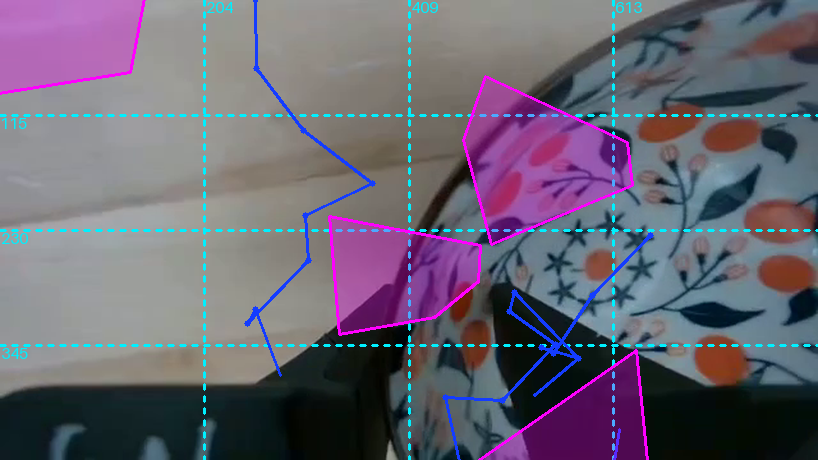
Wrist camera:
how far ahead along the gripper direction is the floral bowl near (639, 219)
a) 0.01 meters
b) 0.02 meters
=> a)
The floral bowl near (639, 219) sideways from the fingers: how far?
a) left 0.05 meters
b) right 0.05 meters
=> b)
